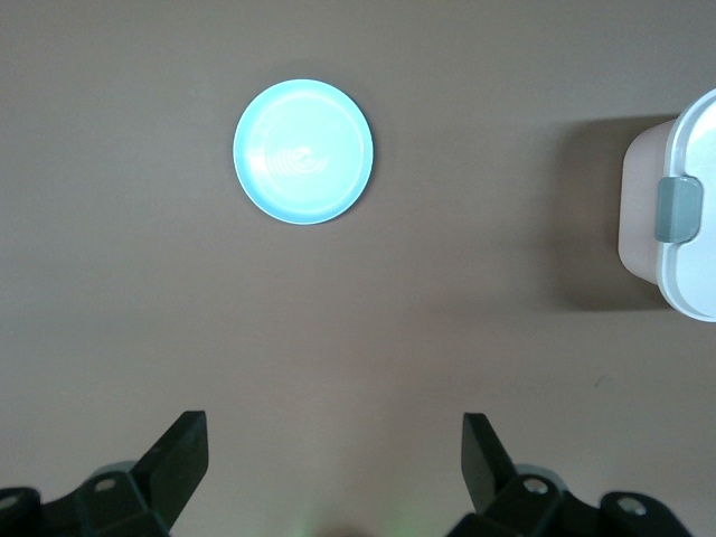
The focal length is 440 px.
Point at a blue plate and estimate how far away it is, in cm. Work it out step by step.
Position in the image: (303, 151)
Opposite edges: (303, 79), (303, 224)
Size in pixels = 224 - 79 = 145 px
Actual size ≈ 18.6 cm
Distance from the camera = focal length · actual size / size in pixels = 440 · 18.6 / 145 = 56.4 cm
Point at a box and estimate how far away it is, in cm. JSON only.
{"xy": [682, 214], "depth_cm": 42.4}
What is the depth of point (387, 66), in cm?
56.0
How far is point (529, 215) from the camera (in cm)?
58.5
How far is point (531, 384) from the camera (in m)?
0.629
